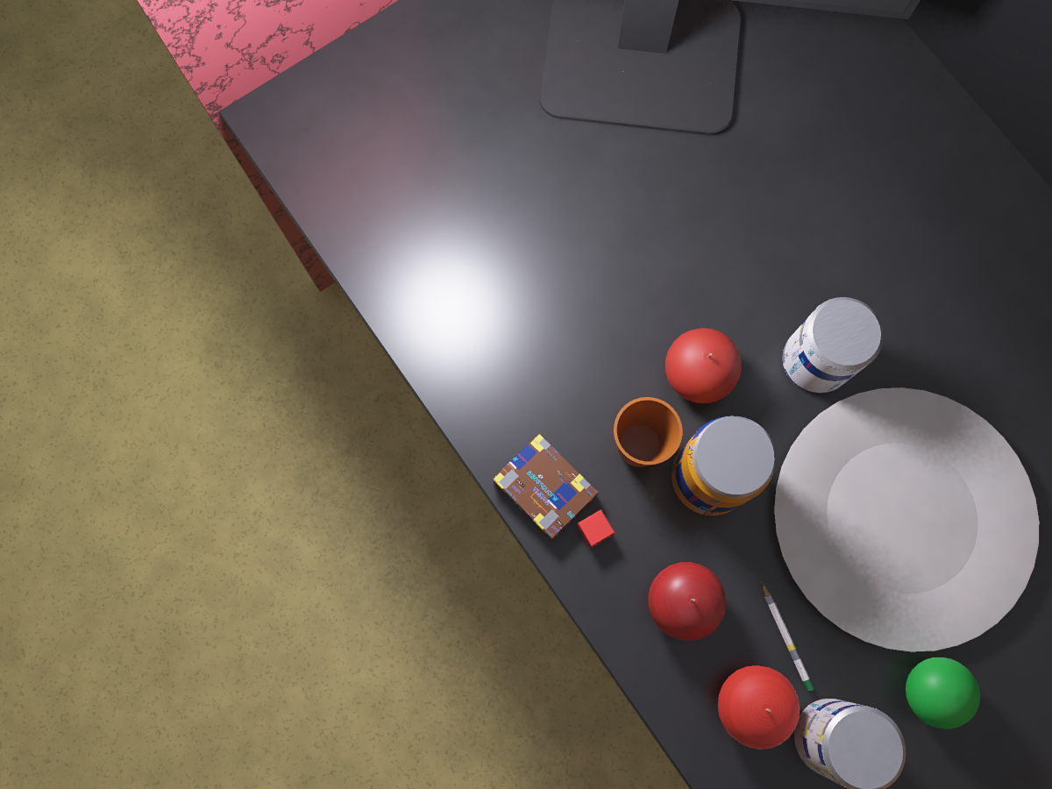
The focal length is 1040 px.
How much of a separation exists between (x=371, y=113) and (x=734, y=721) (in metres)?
0.755

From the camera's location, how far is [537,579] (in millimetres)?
1686

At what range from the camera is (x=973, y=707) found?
3.207 ft

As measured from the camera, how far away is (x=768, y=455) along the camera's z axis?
3.115 feet

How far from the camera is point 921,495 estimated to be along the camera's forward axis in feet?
3.530

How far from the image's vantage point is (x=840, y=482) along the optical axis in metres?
1.079

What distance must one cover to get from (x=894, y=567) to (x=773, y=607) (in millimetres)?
133

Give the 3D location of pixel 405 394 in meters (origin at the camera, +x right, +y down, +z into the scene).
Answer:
(-0.204, -0.001, 1.754)

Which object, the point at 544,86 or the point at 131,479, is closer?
the point at 544,86

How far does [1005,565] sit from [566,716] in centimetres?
79.7

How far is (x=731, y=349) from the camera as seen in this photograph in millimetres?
1050

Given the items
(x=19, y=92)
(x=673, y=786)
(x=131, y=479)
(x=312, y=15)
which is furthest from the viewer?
(x=19, y=92)

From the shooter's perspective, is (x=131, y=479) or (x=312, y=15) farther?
(x=131, y=479)

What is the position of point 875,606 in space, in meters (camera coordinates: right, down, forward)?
(0.352, 0.213, 1.046)

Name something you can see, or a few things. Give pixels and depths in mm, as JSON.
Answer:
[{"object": "can", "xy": [833, 344], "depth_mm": 1002}]

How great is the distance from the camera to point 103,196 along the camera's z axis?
183.4cm

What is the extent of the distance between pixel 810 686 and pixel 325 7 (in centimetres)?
88.0

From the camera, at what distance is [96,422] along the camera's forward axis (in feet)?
5.725
